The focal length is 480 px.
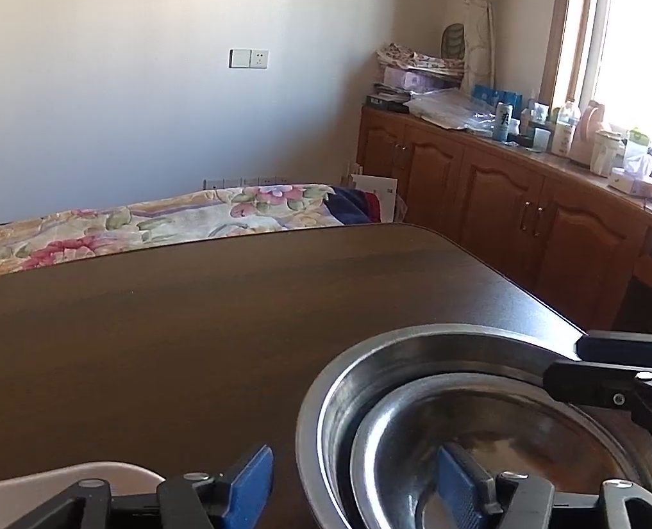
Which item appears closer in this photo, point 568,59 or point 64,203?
point 568,59

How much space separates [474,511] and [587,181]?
1413 mm

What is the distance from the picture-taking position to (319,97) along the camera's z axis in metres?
2.213

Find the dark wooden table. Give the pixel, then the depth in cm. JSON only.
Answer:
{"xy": [111, 348], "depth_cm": 29.3}

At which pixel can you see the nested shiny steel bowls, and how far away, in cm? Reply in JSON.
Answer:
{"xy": [348, 412], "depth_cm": 18.0}

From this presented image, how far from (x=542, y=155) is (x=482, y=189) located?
255 millimetres

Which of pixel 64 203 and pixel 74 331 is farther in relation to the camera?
pixel 64 203

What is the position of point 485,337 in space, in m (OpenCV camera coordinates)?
(0.073, 0.033, 0.210)

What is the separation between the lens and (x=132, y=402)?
249 millimetres

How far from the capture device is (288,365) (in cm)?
29.6

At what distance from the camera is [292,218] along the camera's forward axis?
1.330 meters

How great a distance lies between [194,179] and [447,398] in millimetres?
2079

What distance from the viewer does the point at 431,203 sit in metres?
1.928

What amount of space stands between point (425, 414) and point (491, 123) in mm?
1756

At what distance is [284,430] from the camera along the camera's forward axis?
24.5 cm

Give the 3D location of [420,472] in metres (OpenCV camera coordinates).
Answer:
(0.038, 0.083, 0.178)

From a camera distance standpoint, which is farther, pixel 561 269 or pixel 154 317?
pixel 561 269

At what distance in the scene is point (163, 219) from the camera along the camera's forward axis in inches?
49.35

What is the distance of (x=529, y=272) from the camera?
1.477 metres
